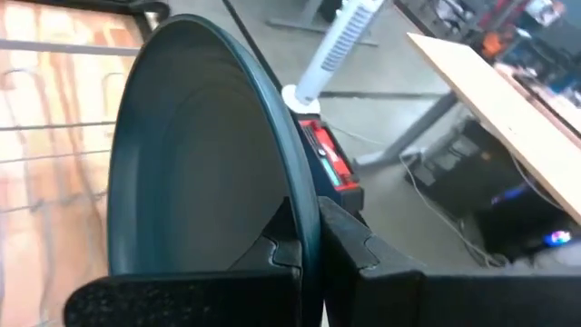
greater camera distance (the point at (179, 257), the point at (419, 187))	point at (419, 187)
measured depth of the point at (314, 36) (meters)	2.83
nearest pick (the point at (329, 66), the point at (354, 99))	point at (329, 66)
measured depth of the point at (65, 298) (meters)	0.28
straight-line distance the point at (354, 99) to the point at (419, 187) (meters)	0.87
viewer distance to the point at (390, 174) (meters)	2.02
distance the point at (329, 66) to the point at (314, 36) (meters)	1.19
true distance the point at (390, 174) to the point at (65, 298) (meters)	1.97
